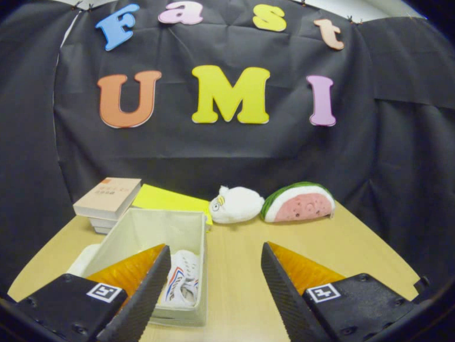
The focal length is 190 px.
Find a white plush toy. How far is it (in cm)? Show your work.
Pixel: (237, 203)
Edges: (210, 204), (262, 206)
Apparent size = √((262 - 210)² + (206 - 204)²) = 52 px
True size ≈ 17.9 cm
Depth = focal length × true size / apparent size = 190 × 17.9 / 52 = 65.4 cm
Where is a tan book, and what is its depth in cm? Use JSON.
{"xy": [104, 203], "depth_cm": 48.7}
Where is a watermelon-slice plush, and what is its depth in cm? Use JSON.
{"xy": [300, 202], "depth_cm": 60.9}
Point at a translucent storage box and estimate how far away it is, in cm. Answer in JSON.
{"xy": [149, 227], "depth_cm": 42.6}
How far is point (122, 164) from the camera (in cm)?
81.2
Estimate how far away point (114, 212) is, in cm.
46.2
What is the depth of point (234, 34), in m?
0.657
